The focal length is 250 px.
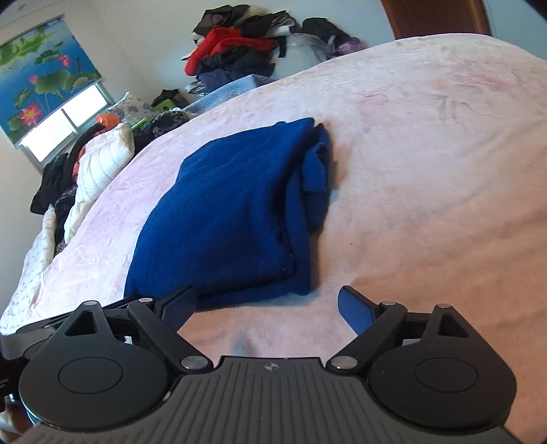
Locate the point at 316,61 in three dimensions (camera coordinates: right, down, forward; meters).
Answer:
(0.324, -1.190, 1.506)

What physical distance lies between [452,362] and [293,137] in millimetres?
253

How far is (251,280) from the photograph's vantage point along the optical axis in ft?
0.584

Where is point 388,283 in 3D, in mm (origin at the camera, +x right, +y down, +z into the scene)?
(73, 34, 144)

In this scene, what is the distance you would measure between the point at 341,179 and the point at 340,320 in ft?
0.439

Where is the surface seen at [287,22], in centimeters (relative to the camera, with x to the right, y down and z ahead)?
(12.7, -161.8, 150.7)

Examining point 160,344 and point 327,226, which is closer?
point 160,344

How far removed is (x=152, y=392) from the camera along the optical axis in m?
0.044

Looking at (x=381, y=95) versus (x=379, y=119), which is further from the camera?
(x=381, y=95)

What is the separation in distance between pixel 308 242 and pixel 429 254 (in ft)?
0.282

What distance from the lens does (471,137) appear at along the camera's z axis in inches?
7.06

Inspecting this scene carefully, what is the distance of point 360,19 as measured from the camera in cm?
148.8

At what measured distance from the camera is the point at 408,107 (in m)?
0.258

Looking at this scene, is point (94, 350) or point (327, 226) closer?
point (94, 350)

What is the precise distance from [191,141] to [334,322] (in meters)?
0.539

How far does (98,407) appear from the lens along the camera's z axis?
3.4cm

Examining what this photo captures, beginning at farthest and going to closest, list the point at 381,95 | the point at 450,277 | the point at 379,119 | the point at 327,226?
the point at 381,95
the point at 379,119
the point at 327,226
the point at 450,277

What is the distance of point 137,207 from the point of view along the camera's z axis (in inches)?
17.74

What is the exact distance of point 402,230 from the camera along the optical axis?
0.163 metres

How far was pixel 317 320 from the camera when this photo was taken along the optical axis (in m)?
0.153

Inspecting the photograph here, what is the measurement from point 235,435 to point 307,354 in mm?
115

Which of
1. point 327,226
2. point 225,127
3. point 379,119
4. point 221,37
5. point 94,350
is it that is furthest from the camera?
point 221,37

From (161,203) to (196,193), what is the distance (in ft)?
0.226
